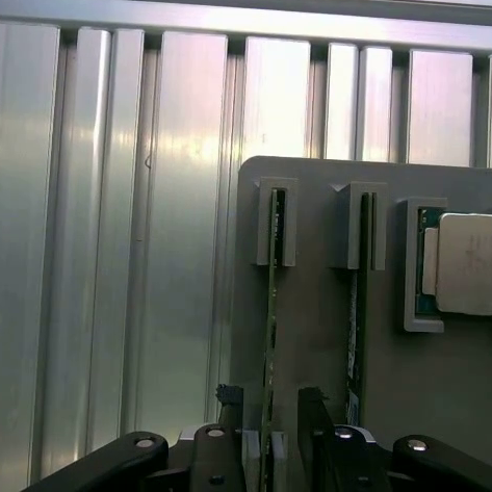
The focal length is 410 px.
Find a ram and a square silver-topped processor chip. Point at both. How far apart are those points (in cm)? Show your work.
Ram: at (273, 294), depth ≈ 16.4 cm
Square silver-topped processor chip: at (481, 264), depth ≈ 17.3 cm
Offset across the image ≈ 9.0 cm
Depth offset = 17.3 - 16.4 = 0.9 cm
Total distance = sqrt(offset across the image^2 + depth offset^2) = sqrt(9.0^2 + 0.9^2) = 9.0 cm
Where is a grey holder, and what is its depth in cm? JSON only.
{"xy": [314, 337], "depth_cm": 18.2}
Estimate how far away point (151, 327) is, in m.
0.189
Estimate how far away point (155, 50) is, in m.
0.196
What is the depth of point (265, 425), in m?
0.165
